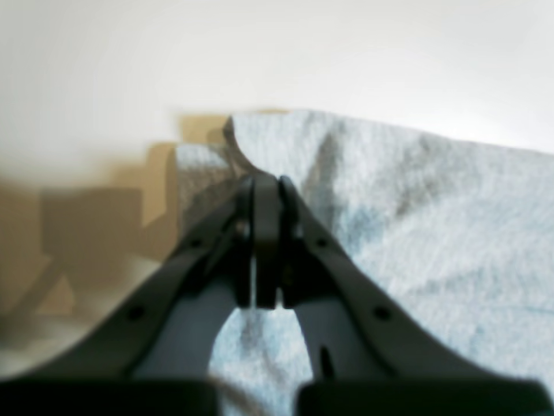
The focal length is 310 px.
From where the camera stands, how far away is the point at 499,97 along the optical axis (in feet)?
0.47

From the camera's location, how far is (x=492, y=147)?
14.5 cm

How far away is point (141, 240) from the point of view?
139 mm

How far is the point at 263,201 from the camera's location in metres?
0.10

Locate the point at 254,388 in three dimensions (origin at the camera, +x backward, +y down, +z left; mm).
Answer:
(-159, 93, 12)

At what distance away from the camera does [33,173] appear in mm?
130

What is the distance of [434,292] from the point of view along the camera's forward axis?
0.16m

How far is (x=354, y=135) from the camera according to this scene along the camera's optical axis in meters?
0.14

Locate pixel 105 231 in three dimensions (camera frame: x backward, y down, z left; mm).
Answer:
(-137, 11, 77)

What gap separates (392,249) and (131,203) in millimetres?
122

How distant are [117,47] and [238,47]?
0.05m

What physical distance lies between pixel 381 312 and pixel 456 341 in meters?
0.14

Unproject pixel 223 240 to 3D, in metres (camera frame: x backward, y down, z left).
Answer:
(-0.091, 0.010, 0.016)

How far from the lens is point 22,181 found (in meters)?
0.13

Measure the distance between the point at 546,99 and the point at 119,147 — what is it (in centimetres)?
19.0

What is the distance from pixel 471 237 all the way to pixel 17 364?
23.3 cm

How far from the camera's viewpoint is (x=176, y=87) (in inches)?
5.00

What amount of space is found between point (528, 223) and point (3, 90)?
24.7 cm
